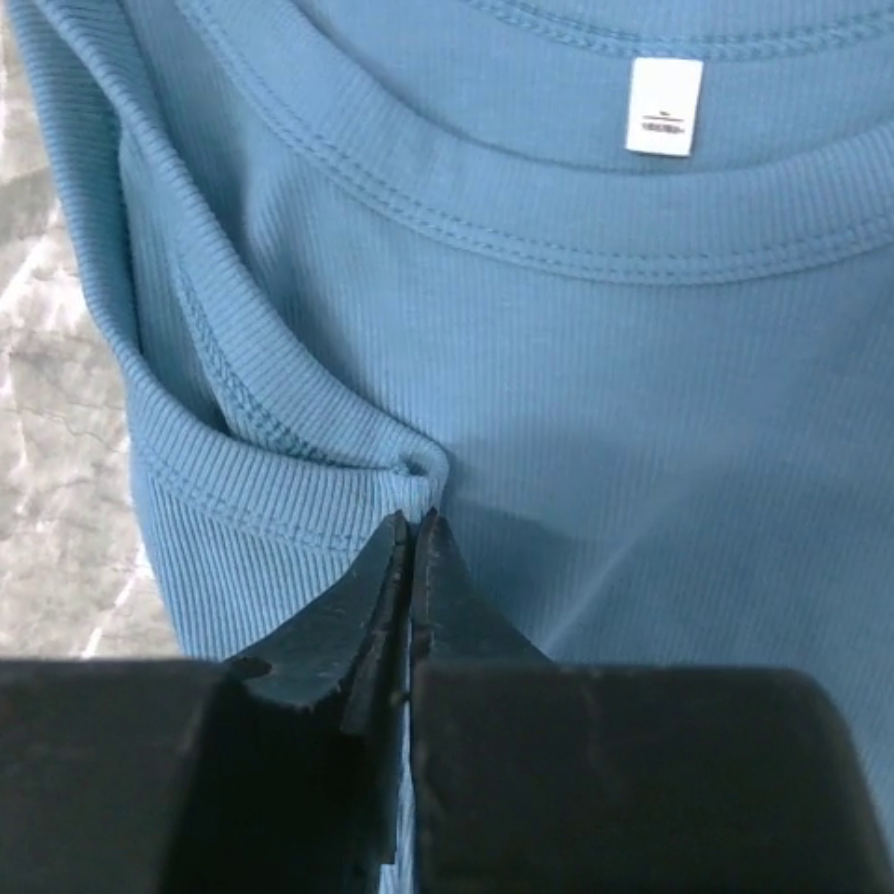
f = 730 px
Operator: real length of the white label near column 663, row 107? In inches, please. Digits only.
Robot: 0.7
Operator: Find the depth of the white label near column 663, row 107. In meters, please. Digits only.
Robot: 0.132
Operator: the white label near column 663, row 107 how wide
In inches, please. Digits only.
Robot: 0.5
